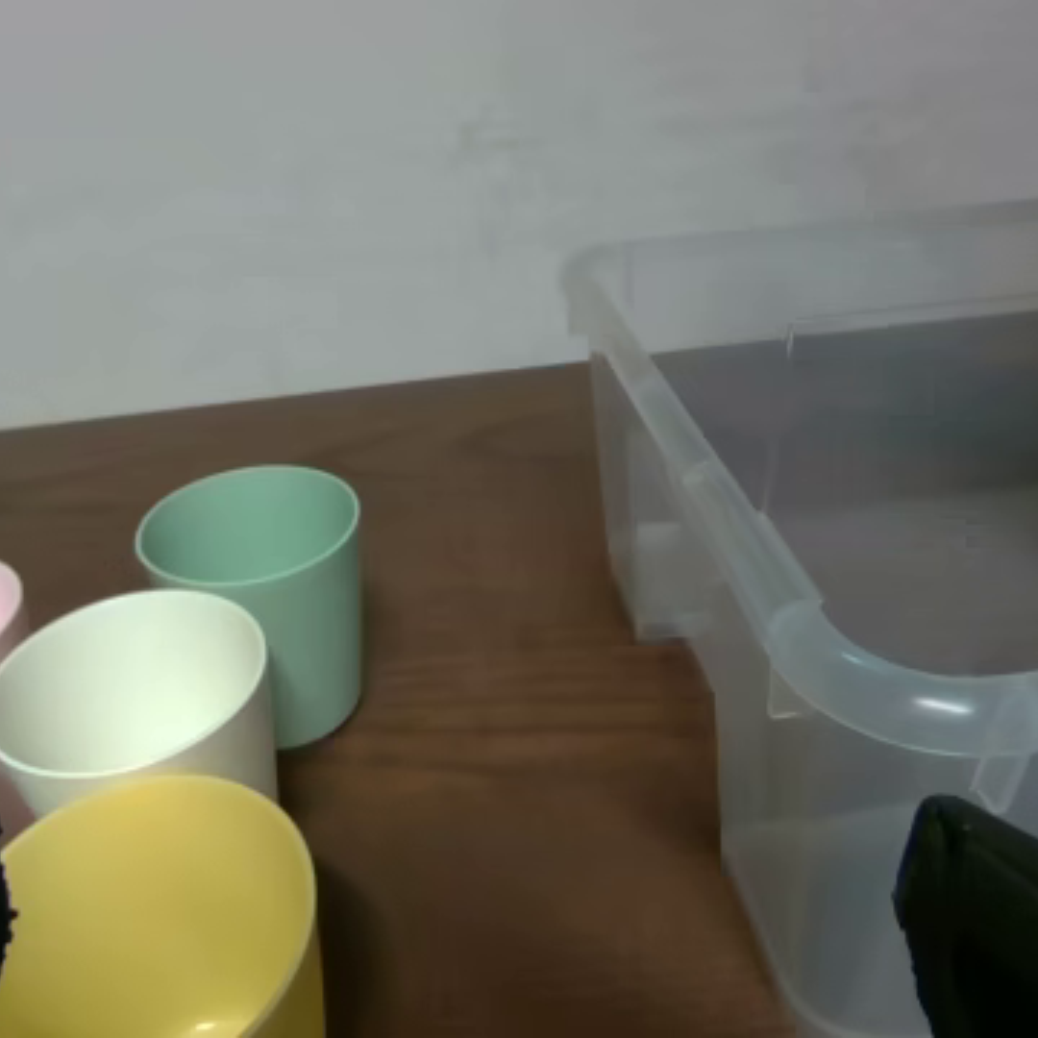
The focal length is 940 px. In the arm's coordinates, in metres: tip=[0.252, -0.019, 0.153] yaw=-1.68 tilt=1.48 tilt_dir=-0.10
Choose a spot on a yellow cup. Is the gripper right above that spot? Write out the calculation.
Yellow cup: pixel (160, 875)
Where the gripper would land: below the picture
Offset right in the picture ≈ -0.073 m
Offset up in the picture ≈ 0.085 m
Picture right, in the arm's axes = (cos(yaw), sin(yaw)) = (cos(-1.68), sin(-1.68)) = (-0.109, -0.994)
Picture up, in the arm's axes = (-sin(yaw), cos(yaw)) = (0.994, -0.109)
Move = offset right × picture right + offset up × picture up = -0.073 × (-0.109, -0.994) + 0.085 × (0.994, -0.109) = (0.092, 0.063) m
New position = tip + move = (0.252, -0.019) + (0.092, 0.063) = (0.344, 0.044) m
Length of the move = √(0.092² + 0.063²) = 0.112 m
Lined up (within 0.02 m)? 0.112 ≥ 0.02, so no
